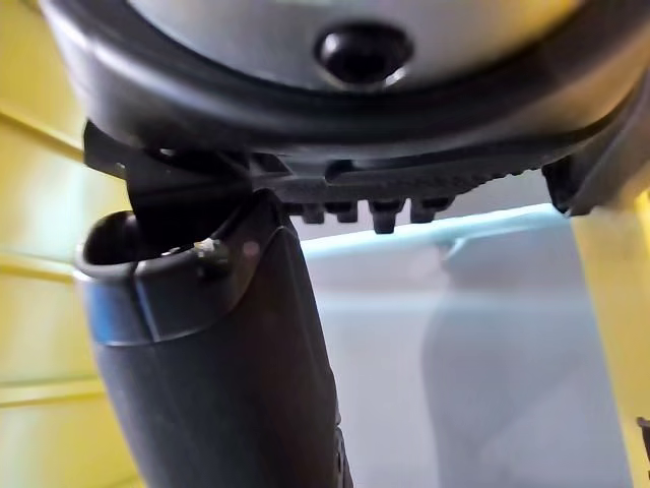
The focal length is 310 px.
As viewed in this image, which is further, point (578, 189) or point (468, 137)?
point (578, 189)

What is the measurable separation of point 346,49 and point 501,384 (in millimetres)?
214

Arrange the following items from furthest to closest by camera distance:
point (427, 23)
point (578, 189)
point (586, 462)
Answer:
1. point (586, 462)
2. point (578, 189)
3. point (427, 23)

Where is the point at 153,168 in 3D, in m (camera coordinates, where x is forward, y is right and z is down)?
(0.068, -0.039, -0.018)

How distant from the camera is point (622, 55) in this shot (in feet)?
0.210

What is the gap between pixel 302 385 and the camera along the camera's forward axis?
0.080 metres

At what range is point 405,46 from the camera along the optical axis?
0.165 ft

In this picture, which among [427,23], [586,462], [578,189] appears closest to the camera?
[427,23]

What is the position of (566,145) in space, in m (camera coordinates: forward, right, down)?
(0.070, 0.053, -0.024)

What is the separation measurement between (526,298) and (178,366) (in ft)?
0.692

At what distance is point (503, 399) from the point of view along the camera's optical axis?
0.613 ft

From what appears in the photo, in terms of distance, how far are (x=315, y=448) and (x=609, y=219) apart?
0.399 feet

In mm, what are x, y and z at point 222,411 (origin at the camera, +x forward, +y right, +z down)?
(74, -26, 39)

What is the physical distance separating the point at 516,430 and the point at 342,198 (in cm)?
18.0

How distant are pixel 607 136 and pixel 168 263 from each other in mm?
118

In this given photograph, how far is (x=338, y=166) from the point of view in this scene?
8.5cm

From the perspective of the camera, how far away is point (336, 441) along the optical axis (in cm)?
9.1

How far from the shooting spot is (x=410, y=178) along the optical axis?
0.089 metres

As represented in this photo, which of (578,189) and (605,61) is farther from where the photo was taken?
(578,189)

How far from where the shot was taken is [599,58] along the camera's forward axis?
65 millimetres

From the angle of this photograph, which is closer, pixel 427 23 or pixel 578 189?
pixel 427 23

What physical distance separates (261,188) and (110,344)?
4.6 centimetres

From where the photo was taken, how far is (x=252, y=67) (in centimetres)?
5.0
